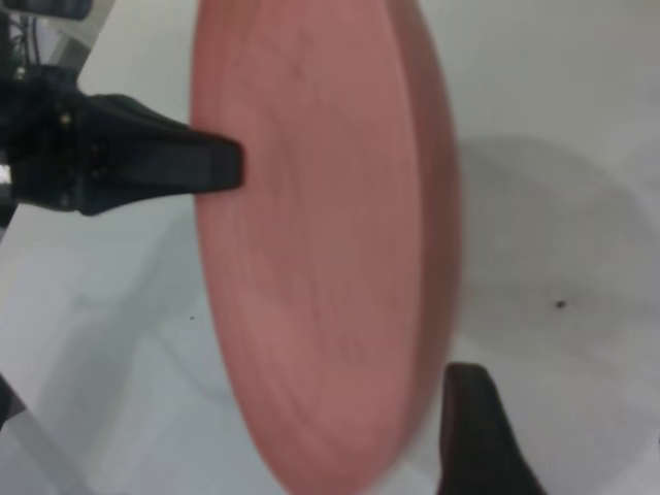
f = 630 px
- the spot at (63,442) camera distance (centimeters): 56.7
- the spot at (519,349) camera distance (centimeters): 32.3
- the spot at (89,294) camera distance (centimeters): 62.6
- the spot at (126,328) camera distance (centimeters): 56.4
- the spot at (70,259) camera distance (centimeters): 67.6
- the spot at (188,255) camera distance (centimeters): 53.9
